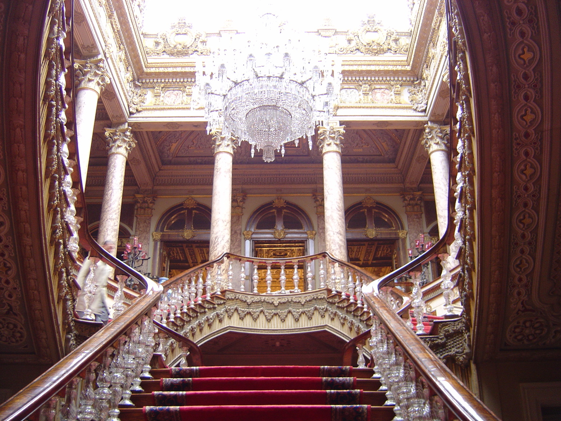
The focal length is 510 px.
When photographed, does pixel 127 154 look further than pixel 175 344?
Yes

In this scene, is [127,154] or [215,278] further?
[127,154]

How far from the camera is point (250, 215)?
1390cm

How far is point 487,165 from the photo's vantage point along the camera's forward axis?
12.6 ft

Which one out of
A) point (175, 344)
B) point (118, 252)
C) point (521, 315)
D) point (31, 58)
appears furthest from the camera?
point (118, 252)

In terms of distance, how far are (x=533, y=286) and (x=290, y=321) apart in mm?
4335

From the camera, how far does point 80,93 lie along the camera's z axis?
897cm

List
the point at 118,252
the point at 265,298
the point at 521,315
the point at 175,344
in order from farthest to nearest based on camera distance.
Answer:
the point at 118,252 → the point at 265,298 → the point at 175,344 → the point at 521,315

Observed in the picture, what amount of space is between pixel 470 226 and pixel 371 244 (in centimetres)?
1020

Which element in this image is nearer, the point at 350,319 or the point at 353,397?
the point at 353,397

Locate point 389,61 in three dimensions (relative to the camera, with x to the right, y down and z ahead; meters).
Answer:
(2.49, -3.40, 11.67)

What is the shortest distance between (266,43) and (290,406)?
5.28m

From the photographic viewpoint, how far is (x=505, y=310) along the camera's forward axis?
13.9 feet

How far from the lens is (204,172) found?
14258mm

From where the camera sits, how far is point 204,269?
8.15 meters

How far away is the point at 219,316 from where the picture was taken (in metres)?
7.70

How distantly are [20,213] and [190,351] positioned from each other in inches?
88.5

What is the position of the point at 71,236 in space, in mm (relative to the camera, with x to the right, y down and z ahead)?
(-1801, 223, 4406)

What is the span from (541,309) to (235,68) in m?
4.92

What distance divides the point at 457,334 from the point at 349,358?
112cm

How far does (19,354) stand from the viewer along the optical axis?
14.5 feet

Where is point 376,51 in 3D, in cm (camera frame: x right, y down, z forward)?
(224, -371, 1192)

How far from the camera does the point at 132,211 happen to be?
14031 millimetres
